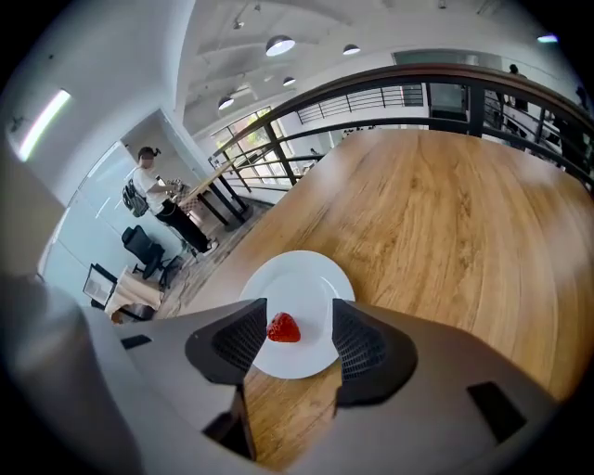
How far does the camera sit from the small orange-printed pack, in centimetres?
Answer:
not in this picture
